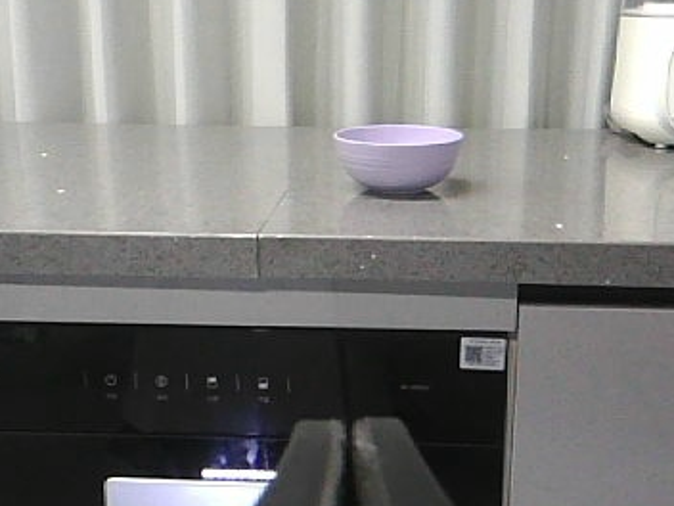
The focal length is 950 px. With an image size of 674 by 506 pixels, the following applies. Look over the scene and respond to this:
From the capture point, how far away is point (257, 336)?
2.782 feet

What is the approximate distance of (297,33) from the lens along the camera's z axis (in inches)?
54.97

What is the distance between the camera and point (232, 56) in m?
1.439

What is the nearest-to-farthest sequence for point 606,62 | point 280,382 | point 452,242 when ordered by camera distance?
point 452,242 → point 280,382 → point 606,62

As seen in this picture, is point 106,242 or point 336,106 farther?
point 336,106

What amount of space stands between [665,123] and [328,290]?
573 millimetres

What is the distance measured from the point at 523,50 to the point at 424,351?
2.193ft

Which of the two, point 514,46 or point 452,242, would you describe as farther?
point 514,46

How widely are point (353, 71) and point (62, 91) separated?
45.3 cm

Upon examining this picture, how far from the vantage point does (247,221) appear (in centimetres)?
85.3

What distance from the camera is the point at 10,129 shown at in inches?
53.63

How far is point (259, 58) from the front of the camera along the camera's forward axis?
140.5cm

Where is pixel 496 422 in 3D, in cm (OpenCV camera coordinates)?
(14.4, 15.2, 85.2)

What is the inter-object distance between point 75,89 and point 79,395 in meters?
0.732

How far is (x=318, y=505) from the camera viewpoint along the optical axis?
3.68 inches

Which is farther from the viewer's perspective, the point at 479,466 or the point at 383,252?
the point at 479,466

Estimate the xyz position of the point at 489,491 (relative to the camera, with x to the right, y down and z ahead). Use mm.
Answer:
(140, 219, 872)

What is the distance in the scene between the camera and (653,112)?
118.0 cm

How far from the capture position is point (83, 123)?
4.716 feet

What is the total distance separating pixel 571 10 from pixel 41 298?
0.883m

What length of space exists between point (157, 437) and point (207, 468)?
54 millimetres

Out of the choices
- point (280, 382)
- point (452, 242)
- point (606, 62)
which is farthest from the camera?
point (606, 62)

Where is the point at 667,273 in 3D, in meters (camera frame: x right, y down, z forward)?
(0.273, 0.017, 0.784)
